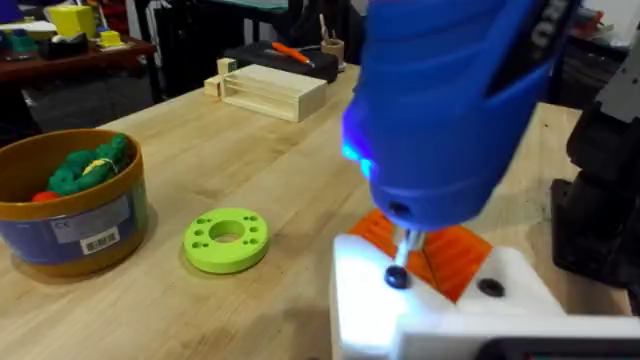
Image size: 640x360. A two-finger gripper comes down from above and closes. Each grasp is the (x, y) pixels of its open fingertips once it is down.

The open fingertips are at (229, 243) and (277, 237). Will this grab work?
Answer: Yes

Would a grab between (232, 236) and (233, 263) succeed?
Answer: No

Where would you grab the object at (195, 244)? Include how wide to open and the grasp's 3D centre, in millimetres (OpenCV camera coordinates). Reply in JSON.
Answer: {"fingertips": [[226, 240], [271, 269]], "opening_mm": 66, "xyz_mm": [-72, 74, 382]}

